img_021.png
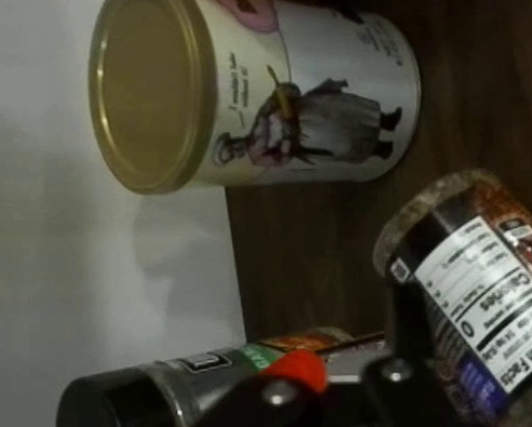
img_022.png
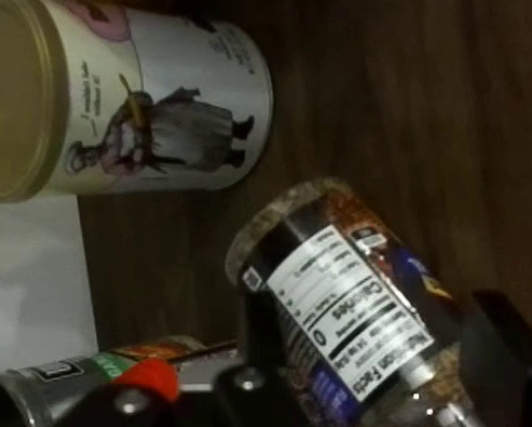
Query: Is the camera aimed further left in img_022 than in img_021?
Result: no
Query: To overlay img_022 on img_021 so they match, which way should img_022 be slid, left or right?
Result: right
